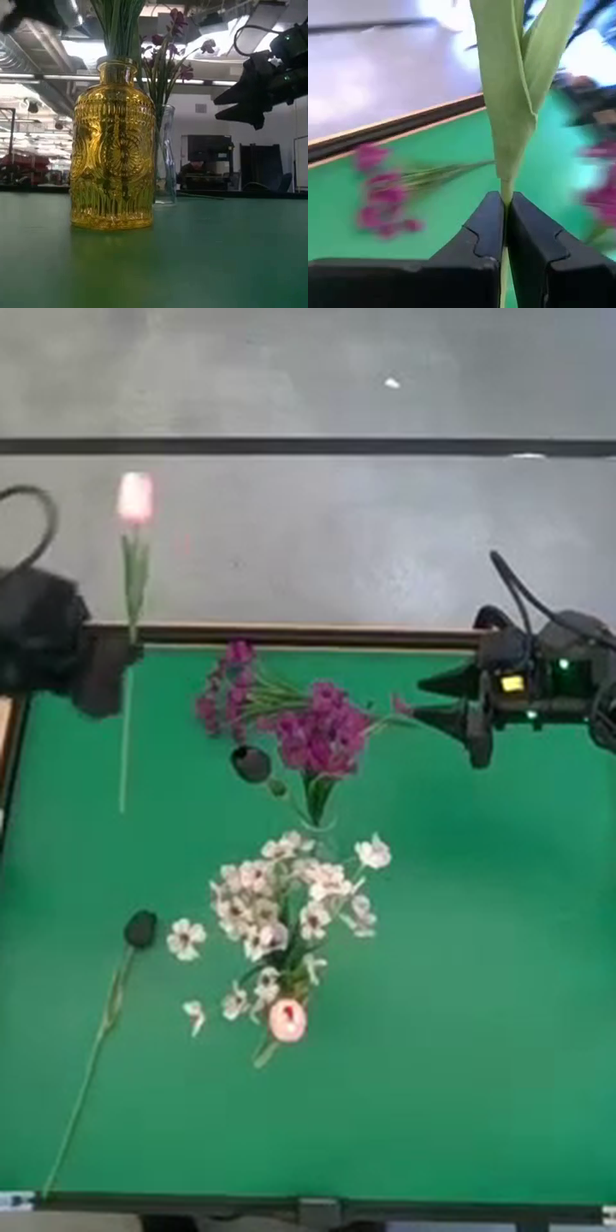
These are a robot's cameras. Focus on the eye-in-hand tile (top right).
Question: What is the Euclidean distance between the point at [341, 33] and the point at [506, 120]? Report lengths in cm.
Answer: ~226.7 cm

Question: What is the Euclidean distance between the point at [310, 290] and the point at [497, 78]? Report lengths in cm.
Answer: ~7.2 cm

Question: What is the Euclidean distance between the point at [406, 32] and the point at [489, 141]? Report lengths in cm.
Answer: ~202.4 cm

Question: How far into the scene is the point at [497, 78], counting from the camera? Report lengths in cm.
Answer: Maybe 8.6 cm.

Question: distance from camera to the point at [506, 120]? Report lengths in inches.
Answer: It's roughly 3.6 in from the lens.

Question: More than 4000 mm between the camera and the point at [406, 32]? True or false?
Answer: False.

